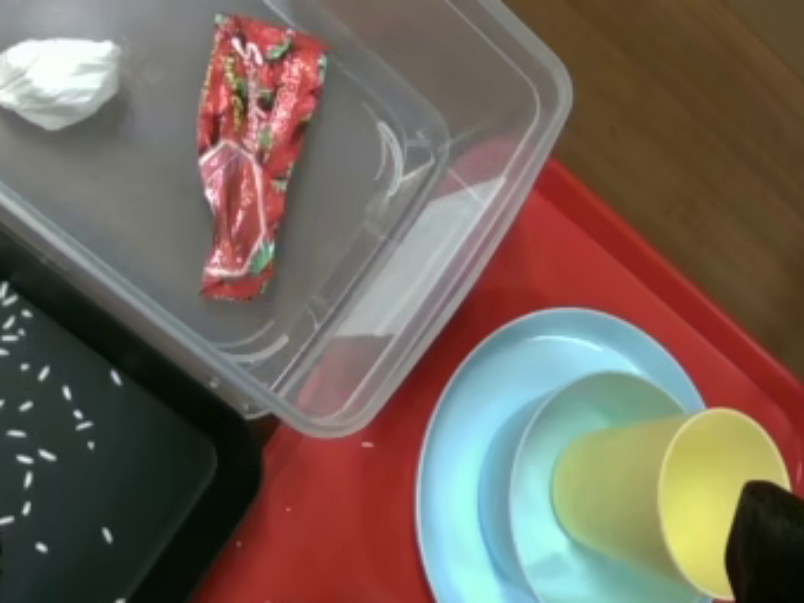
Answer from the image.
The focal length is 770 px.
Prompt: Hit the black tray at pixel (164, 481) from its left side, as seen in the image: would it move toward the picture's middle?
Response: yes

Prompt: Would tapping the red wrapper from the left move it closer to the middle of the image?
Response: yes

